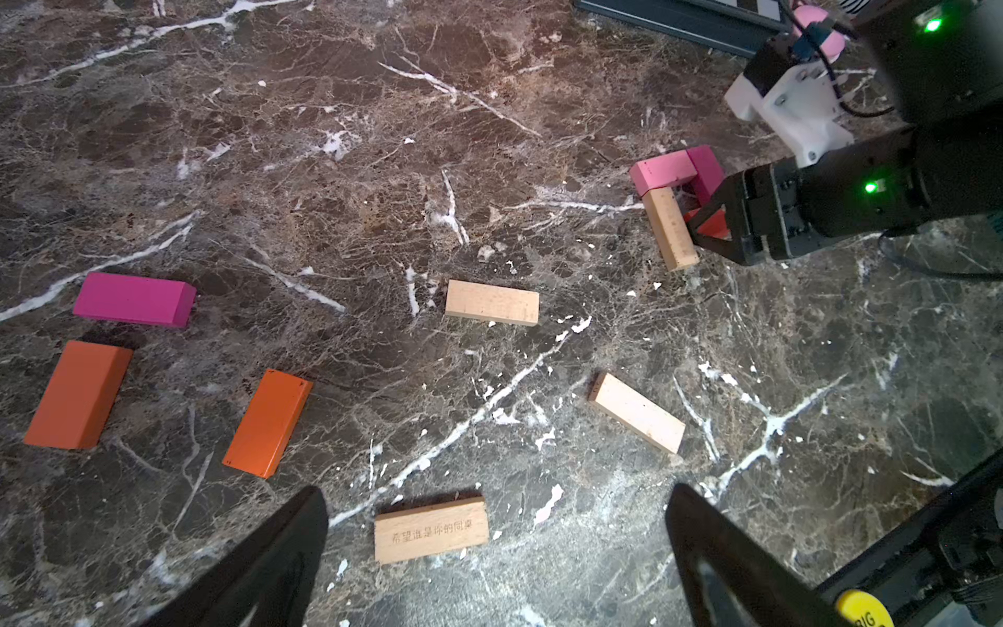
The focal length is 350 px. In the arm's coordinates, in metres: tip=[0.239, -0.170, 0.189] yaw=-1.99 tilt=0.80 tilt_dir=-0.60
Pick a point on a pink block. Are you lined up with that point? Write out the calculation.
Pink block: pixel (116, 297)
Spot straight below the gripper: (449, 454)
Error right in the image ≈ -0.229 m
Error up in the image ≈ 0.097 m
Image right, in the arm's axes = (cos(yaw), sin(yaw)) = (cos(-1.99), sin(-1.99)) = (-0.407, -0.913)
Image up, in the arm's axes = (-sin(yaw), cos(yaw)) = (0.913, -0.407)
Move = error right × image right + error up × image up = -0.229 × (-0.407, -0.913) + 0.097 × (0.913, -0.407) = (0.182, 0.170) m
New position = tip + move = (0.239, -0.170) + (0.182, 0.170) = (0.421, 0.000) m
Length of the move = √(0.182² + 0.170²) = 0.249 m
Lined up (within 0.02 m)? 0.249 ≥ 0.02, so no
